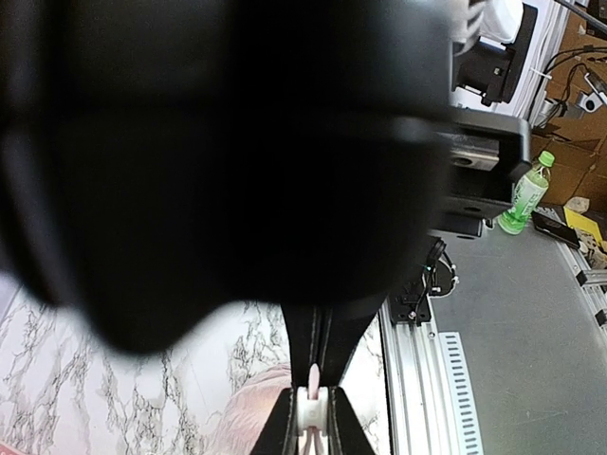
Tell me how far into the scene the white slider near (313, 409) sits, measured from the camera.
84 mm

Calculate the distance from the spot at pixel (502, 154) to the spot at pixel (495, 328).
522 mm

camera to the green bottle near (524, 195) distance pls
580 mm

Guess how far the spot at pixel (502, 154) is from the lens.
75 mm

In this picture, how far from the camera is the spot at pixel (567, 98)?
506 mm

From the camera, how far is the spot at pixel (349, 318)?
84 mm

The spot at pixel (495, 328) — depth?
478 mm

